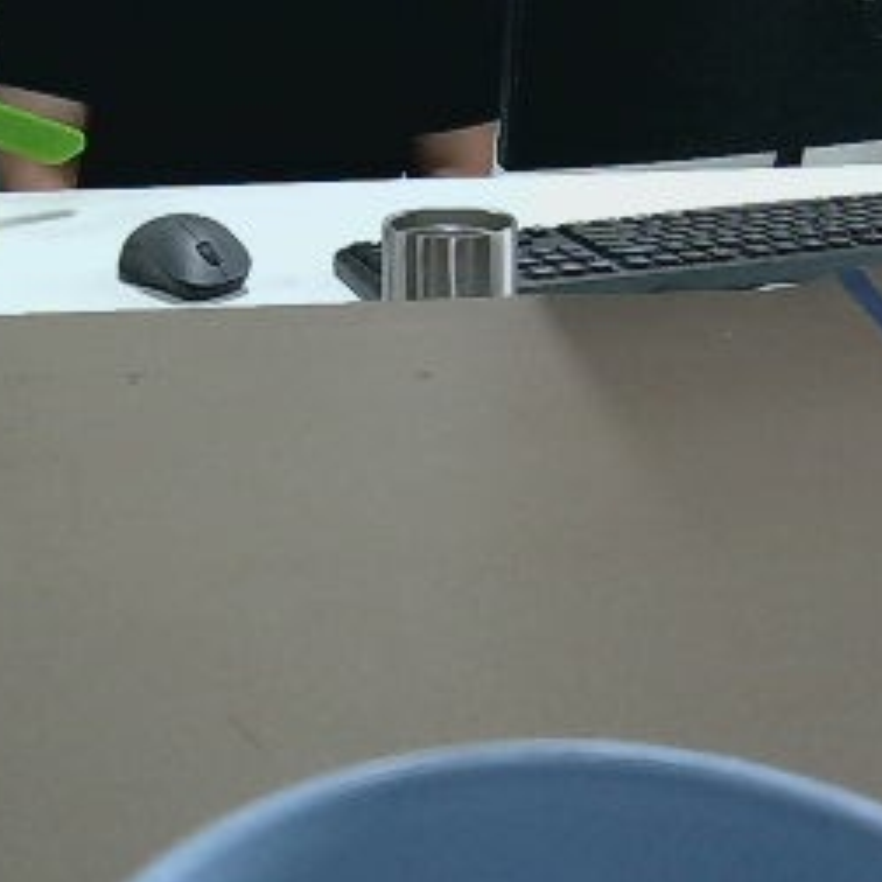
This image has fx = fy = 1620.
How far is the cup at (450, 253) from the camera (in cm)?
67.8
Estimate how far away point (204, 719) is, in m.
0.355
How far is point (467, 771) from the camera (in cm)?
20.8
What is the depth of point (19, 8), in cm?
144.2
